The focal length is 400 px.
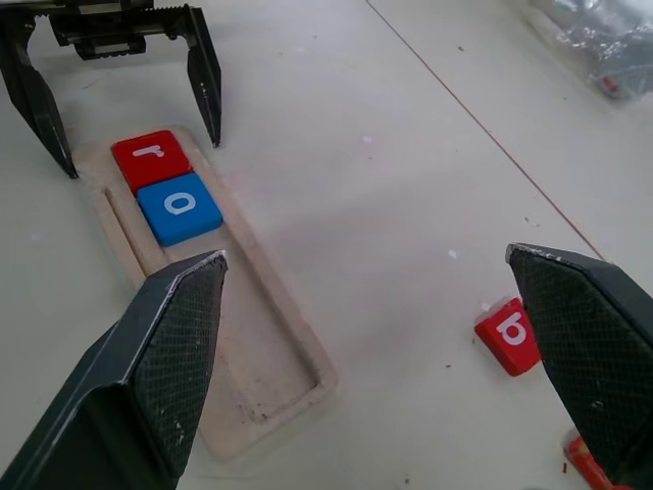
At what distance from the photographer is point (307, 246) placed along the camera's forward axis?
20.0cm

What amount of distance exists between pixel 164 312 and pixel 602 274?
79 millimetres

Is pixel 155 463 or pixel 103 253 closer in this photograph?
pixel 155 463

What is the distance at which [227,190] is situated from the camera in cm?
20.3

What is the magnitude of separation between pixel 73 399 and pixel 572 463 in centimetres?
20.0

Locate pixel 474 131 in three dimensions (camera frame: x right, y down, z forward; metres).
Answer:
(0.105, -0.078, 0.274)

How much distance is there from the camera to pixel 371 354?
17.8 centimetres

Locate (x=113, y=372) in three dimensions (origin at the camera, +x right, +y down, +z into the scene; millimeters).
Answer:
(-30, 18, 58)

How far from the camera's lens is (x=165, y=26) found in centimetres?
21.1

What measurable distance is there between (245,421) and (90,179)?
132mm

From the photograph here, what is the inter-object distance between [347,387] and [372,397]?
12 mm

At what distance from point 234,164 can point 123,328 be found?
0.157 m

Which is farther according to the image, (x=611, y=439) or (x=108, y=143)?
(x=108, y=143)

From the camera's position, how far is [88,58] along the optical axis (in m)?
0.215

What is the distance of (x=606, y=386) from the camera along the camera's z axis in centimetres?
6.7

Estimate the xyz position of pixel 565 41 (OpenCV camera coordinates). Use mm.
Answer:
(201, -167, 327)

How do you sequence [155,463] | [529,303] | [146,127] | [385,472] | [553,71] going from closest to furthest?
1. [155,463]
2. [529,303]
3. [385,472]
4. [146,127]
5. [553,71]

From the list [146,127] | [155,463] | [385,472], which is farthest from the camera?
[146,127]

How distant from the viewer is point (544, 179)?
0.264 metres

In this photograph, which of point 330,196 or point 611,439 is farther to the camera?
point 330,196

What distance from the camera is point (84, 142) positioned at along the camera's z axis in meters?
0.199

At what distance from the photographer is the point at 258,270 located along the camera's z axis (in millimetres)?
187

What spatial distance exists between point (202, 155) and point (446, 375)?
161 millimetres
